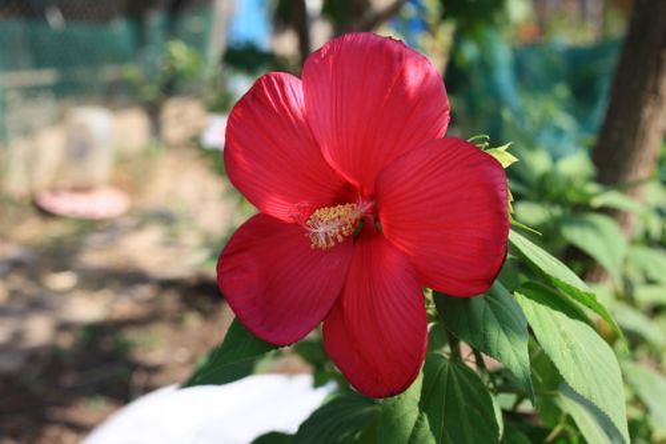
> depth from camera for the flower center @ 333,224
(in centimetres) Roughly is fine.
67 cm
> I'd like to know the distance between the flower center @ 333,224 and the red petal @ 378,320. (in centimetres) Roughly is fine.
6 cm
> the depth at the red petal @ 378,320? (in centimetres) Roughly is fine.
64 cm
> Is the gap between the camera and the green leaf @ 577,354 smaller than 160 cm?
yes
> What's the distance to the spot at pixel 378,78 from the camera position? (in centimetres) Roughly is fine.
64 cm
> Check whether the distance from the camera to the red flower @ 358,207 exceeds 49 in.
no
